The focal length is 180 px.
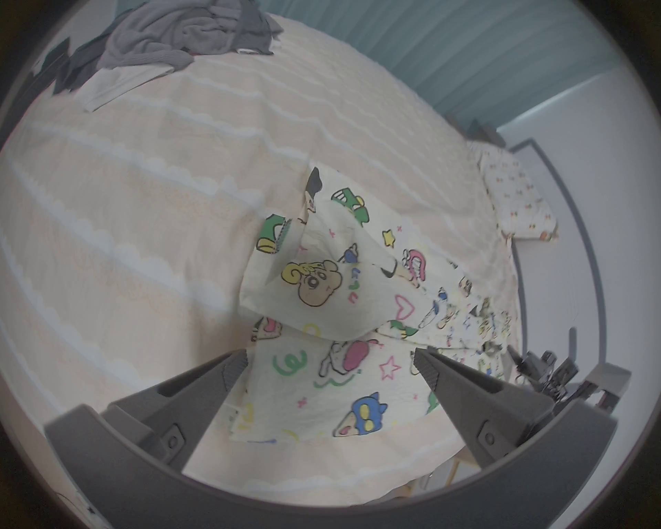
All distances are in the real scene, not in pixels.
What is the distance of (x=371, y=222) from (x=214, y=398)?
0.636ft

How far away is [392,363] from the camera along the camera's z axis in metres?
0.150

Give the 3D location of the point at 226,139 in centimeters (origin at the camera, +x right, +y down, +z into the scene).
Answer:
(-10.3, -12.4, 13.8)

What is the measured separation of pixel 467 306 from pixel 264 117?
1.305 ft

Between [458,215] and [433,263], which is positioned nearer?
[433,263]

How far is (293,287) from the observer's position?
0.430 ft

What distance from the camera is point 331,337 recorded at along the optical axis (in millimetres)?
119

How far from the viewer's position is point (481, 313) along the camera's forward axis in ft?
0.948

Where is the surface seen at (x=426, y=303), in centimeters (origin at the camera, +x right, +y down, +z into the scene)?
(9.3, 3.7, 15.9)

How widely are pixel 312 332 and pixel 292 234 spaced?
0.077 metres

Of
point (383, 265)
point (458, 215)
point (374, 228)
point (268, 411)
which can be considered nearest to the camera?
point (268, 411)

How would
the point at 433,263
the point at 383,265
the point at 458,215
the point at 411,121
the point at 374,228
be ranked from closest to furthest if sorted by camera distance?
1. the point at 383,265
2. the point at 374,228
3. the point at 433,263
4. the point at 458,215
5. the point at 411,121

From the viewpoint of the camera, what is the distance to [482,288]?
0.325 metres

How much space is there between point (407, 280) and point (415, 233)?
0.354ft

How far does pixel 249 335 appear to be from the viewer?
0.369 ft

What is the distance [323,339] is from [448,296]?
0.196 m

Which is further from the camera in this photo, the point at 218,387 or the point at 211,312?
the point at 211,312

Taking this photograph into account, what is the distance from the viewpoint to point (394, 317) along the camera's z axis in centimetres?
13.4

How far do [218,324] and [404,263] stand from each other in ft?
0.638

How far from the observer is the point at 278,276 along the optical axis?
13.0 centimetres

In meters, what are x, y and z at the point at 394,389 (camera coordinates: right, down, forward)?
(0.062, 0.121, 0.145)

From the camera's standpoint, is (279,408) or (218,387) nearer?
(218,387)

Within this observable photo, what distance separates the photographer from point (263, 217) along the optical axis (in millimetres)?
137
